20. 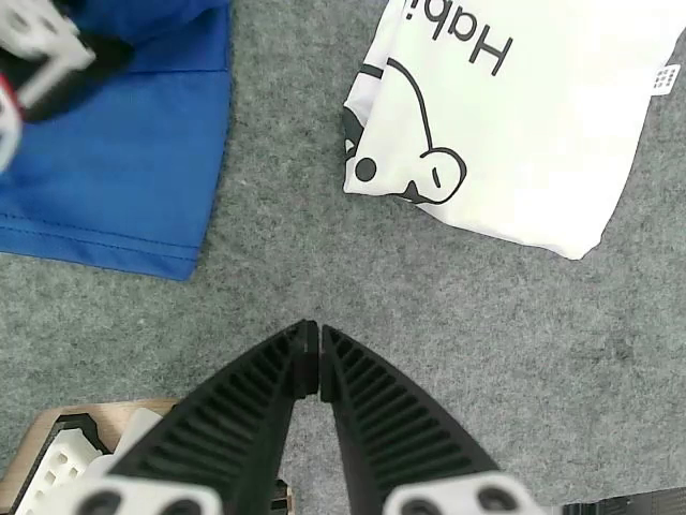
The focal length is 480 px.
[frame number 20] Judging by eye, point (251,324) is 25 cm from the camera.
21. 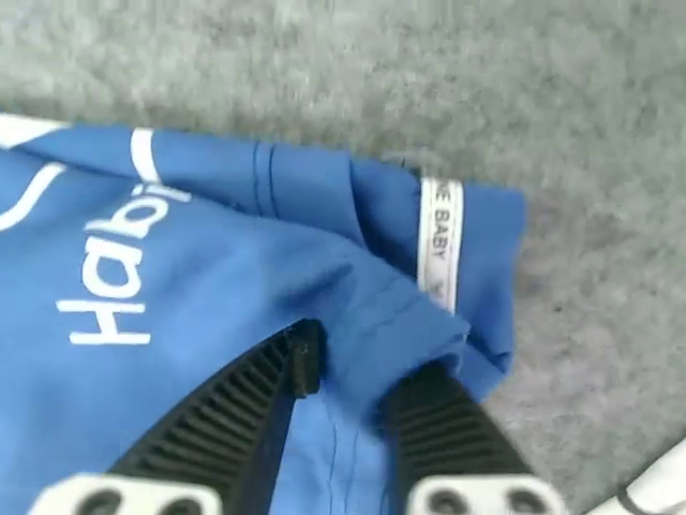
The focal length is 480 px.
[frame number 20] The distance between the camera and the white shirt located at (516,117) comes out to 23 cm.
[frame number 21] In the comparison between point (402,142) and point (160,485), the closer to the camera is point (160,485).
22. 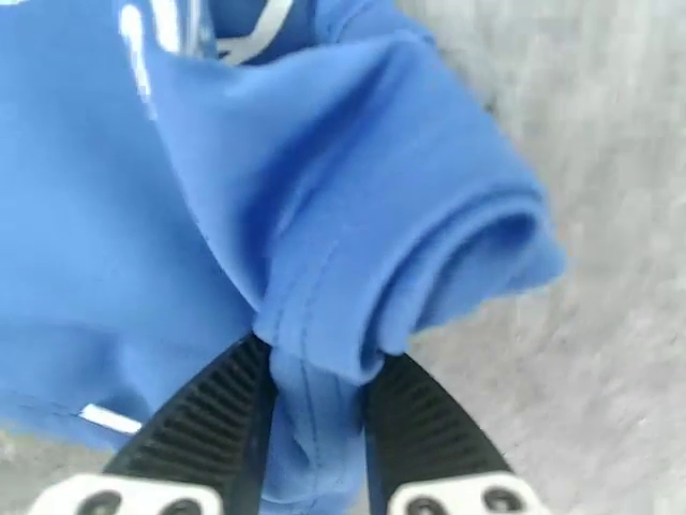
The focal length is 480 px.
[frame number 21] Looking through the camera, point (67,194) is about 12 cm away.
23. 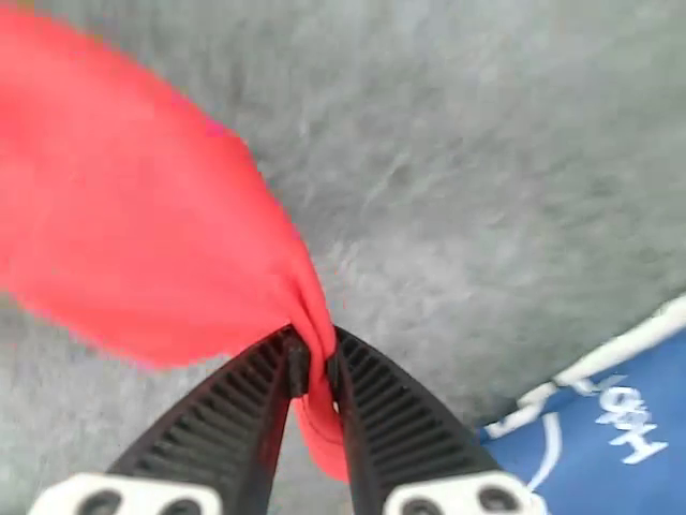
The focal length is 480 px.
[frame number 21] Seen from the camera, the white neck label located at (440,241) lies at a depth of 13 cm.
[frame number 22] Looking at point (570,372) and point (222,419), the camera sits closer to point (222,419).
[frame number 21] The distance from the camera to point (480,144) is 13 cm.
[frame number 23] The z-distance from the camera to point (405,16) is 19 cm.
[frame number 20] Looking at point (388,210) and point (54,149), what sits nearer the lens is point (54,149).
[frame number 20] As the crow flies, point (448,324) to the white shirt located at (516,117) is 12 cm.
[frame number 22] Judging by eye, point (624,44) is 13 cm from the camera.
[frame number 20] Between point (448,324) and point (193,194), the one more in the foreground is point (193,194).
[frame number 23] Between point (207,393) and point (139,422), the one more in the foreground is point (207,393).
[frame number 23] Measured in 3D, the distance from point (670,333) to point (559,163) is 10 cm.
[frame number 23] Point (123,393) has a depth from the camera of 25 cm.
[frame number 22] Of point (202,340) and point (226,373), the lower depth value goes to point (226,373).
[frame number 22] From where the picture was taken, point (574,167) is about 15 cm away.
